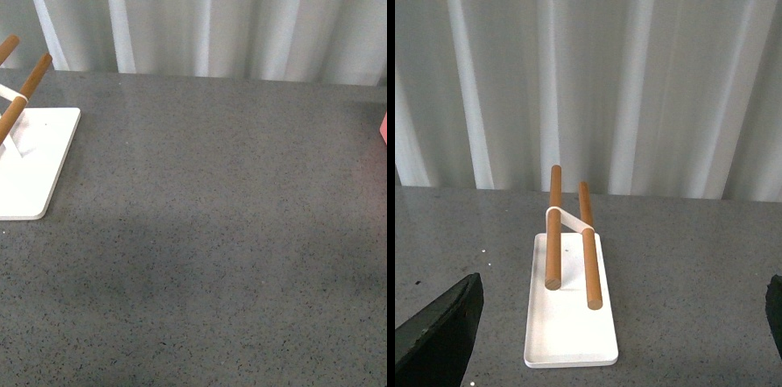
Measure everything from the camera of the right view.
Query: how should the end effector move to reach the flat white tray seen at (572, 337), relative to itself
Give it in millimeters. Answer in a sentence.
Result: For the jaws to reach the flat white tray seen at (572, 337), they need to travel 28 mm left, 263 mm down and 208 mm forward.
